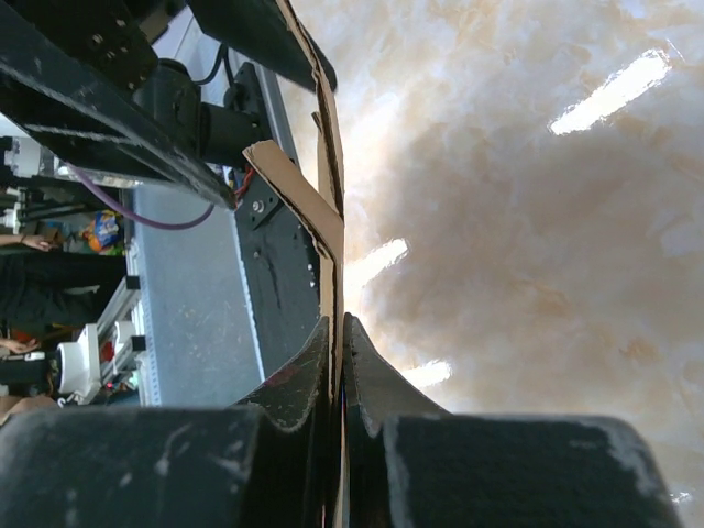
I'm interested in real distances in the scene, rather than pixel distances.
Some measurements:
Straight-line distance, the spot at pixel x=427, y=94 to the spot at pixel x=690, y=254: 0.20 m.
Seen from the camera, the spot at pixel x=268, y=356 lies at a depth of 0.46 m.
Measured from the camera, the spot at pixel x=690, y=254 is 0.19 m away.
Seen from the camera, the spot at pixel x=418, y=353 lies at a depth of 0.31 m.
